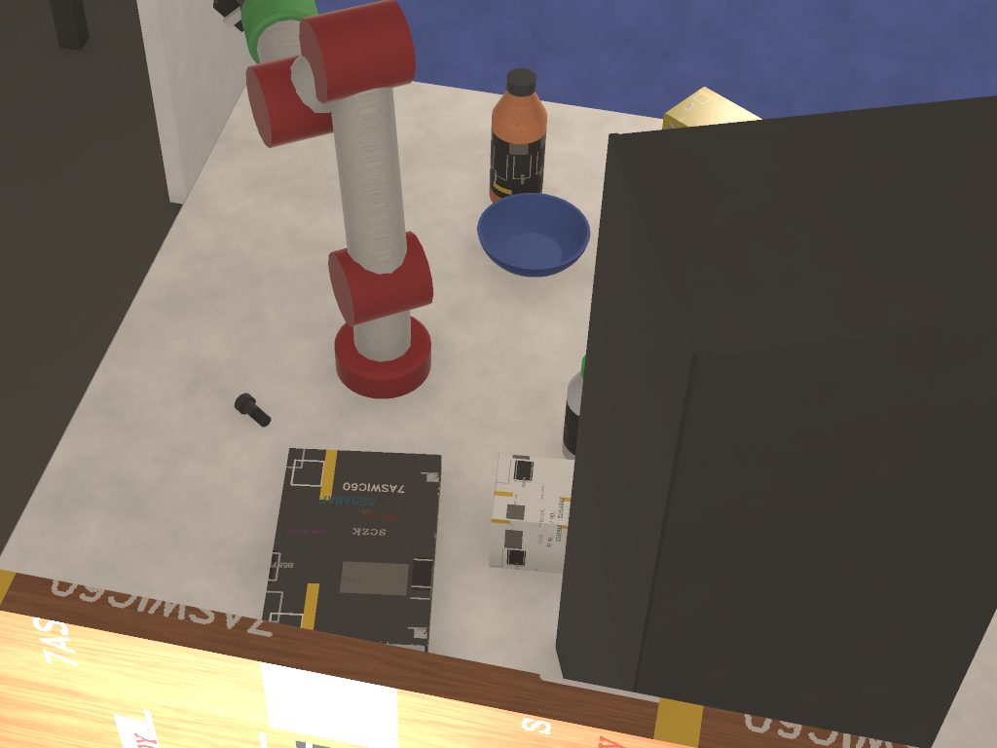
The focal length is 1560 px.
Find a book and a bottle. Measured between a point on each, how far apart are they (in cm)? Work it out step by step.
Book: at (356, 545), depth ≈ 132.9 cm
Bottle: at (518, 138), depth ≈ 158.2 cm
Offset across the image ≈ 41.0 cm
Depth offset = 158.2 − 132.9 = 25.3 cm
Straight-line distance = √(offset across the image² + depth offset²) = √(41.0² + 25.3²) = 48.2 cm
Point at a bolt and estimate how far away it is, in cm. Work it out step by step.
Pixel: (251, 409)
Opposite edges: (238, 397), (267, 425)
Size in pixels = √((267 − 238)² + (425 − 397)²) = 40 px
Actual size ≈ 3.9 cm
Depth = focal length × actual size / size in pixels = 1560 × 3.9 / 40 = 152.1 cm
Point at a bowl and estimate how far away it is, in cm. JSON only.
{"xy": [534, 234], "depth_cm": 162.6}
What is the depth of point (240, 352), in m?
1.506
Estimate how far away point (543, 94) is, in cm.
203.5
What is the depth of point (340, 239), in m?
1.618
